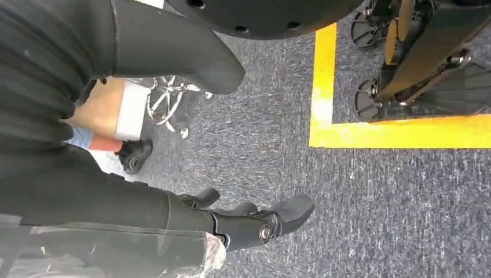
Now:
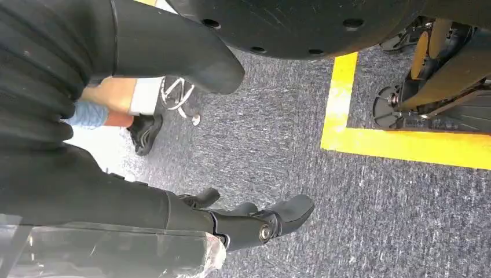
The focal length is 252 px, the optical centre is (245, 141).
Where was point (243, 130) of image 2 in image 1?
[232, 137]
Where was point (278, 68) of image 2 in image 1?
[261, 74]
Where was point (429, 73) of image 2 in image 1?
[401, 57]
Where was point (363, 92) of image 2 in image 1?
[344, 89]
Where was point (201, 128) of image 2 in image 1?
[190, 140]
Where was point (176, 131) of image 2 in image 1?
[165, 146]
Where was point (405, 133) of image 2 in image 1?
[388, 122]
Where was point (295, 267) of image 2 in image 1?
[296, 268]
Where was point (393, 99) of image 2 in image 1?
[372, 91]
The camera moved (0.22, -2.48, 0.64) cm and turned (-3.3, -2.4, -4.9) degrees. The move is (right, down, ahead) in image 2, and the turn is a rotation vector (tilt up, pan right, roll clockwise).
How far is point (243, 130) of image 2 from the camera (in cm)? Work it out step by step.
Match in image 1: (232, 137)
Lens distortion: small
Without the rotation = (232, 137) rotated by (3.3, 2.4, 4.9) degrees = (244, 122)
Parallax in y = 122 - 130 = -8 px, too small to triangulate
Estimated depth ≈ 81.8 cm
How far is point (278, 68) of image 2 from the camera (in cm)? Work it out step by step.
Match in image 1: (261, 74)
Lens distortion: small
Without the rotation = (261, 74) rotated by (3.3, 2.4, 4.9) degrees = (278, 60)
Parallax in y = 60 - 68 = -8 px, too small to triangulate
Estimated depth ≈ 76.1 cm
